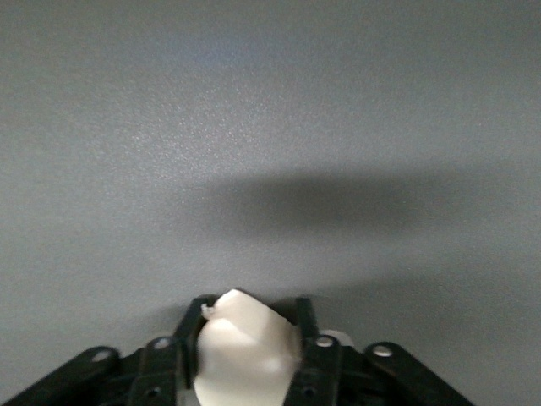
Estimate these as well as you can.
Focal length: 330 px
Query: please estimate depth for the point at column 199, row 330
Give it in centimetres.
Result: Around 14.1 centimetres.
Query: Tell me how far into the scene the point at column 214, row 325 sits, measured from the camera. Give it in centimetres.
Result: I'd say 13.1 centimetres.
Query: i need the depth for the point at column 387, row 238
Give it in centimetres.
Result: Roughly 14.9 centimetres.
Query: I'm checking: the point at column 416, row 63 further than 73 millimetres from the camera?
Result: yes
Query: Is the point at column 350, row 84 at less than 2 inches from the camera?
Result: no
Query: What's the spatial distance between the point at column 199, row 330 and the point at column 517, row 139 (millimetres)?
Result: 163 millimetres
